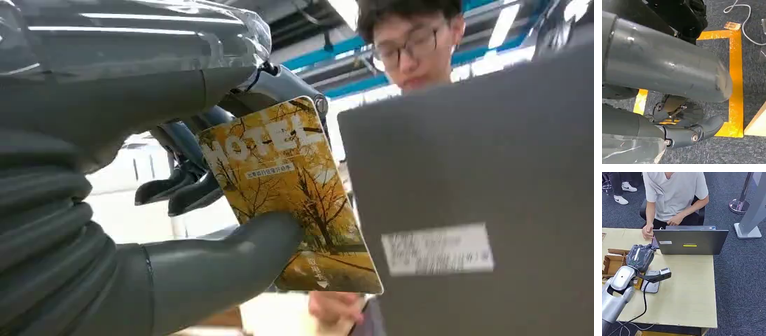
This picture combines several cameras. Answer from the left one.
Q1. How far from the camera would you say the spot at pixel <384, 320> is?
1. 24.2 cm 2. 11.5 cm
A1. 1.

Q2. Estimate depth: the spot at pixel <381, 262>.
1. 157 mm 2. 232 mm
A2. 2.

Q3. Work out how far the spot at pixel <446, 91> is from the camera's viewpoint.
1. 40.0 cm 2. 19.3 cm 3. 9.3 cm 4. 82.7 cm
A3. 2.

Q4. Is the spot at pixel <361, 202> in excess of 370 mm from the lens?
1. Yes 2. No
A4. 2.

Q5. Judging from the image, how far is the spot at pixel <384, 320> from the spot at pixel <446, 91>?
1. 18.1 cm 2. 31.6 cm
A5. 1.

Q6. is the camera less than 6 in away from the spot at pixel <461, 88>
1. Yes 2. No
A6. 2.

